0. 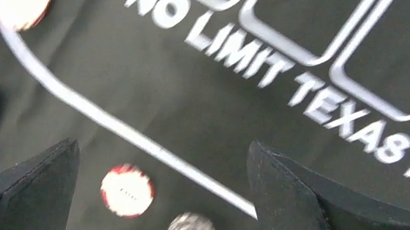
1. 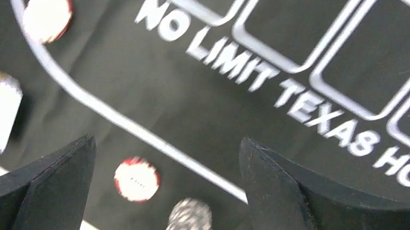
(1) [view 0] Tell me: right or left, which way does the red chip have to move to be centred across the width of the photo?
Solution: right
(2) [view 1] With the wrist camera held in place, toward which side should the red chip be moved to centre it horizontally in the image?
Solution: right
